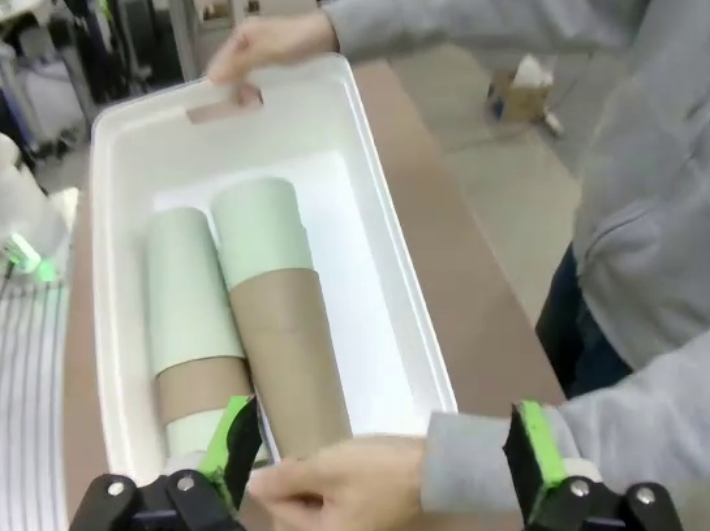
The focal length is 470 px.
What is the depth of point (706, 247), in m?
0.365
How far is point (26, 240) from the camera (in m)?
0.731
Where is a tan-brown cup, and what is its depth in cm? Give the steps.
Pixel: (279, 309)
Endpoints: (251, 372), (332, 352)
Size in the image = sqrt((332 - 251)**2 + (372 - 352)**2) = 83 px
Physical size ~ 7.0 cm
Depth = focal length * physical size / size in the image = 470 * 7.0 / 83 = 39.6 cm
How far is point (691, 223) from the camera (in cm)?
37.4
